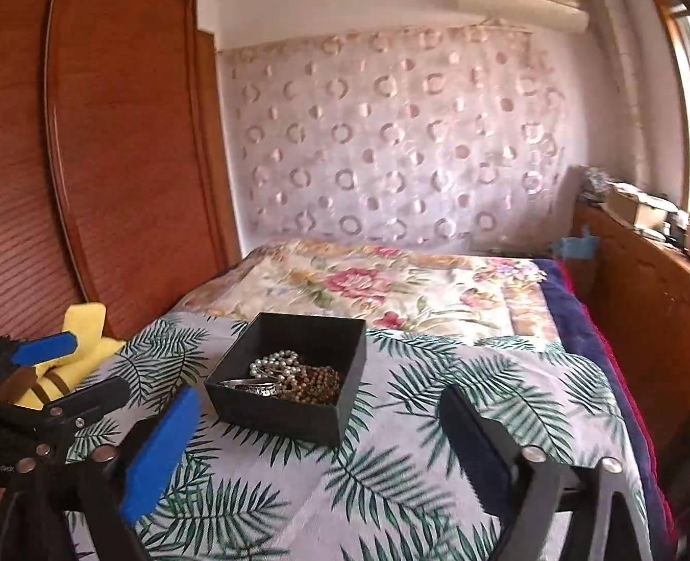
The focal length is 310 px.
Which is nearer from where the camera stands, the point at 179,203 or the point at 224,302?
the point at 224,302

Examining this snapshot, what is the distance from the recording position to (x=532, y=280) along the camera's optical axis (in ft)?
3.675

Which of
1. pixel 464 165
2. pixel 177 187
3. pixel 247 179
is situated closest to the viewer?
pixel 177 187

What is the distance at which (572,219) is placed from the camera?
1.700m

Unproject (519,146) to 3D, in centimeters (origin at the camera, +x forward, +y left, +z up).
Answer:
(164.3, -111.8, 86.0)

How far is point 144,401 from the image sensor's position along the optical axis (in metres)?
0.299

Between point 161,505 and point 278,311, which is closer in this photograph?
point 161,505

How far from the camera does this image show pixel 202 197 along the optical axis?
1.256 metres

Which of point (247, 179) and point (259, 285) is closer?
point (259, 285)

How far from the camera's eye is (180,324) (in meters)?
0.458

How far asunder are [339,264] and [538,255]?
1421 mm

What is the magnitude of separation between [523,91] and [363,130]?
3.646 ft

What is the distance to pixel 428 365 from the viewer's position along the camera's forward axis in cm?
34.4

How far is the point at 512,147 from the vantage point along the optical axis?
1.663 metres

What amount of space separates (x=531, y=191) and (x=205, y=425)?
2122mm

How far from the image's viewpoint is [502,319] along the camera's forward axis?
0.911m

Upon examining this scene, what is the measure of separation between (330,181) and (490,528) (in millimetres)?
2125

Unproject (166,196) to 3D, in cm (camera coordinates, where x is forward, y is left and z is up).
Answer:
(104.5, 68.1, 33.8)

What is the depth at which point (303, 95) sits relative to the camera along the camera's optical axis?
1863 millimetres

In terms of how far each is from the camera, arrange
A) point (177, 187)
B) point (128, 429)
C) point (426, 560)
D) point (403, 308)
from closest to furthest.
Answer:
point (426, 560), point (128, 429), point (403, 308), point (177, 187)

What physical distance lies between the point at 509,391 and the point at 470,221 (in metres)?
1.868

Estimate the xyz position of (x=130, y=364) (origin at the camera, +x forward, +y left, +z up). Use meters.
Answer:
(0.362, 0.305, -0.116)

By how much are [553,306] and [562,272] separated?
1.077 ft
